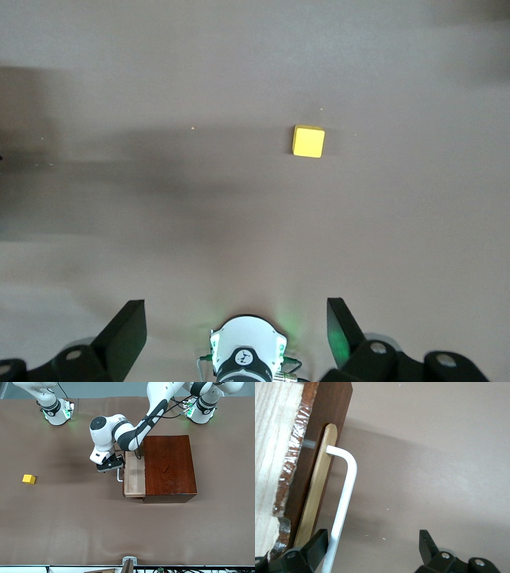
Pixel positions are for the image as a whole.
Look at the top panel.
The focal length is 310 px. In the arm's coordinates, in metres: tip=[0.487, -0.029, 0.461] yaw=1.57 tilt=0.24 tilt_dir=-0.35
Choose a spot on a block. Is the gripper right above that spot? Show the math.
Block: at (309, 143)
Spot straight below the gripper: (268, 144)
Error right in the picture: about 0.074 m
Error up in the picture: about 0.011 m
Picture right, in the arm's axes = (cos(yaw), sin(yaw)) = (cos(1.57), sin(1.57)) = (0.001, 1.000)
Picture up, in the arm's axes = (-sin(yaw), cos(yaw)) = (-1.000, 0.001)
Move = error right * picture right + error up * picture up = 0.074 * (0.001, 1.000) + 0.011 * (-1.000, 0.001) = (-0.011, 0.074) m
Goal = tip + move = (0.487, -0.029) + (-0.011, 0.074) = (0.476, 0.045) m
Distance to move = sqrt((-0.011)^2 + 0.074^2) = 0.075 m
Lined up (within 0.02 m)? 0.075 >= 0.02, so no
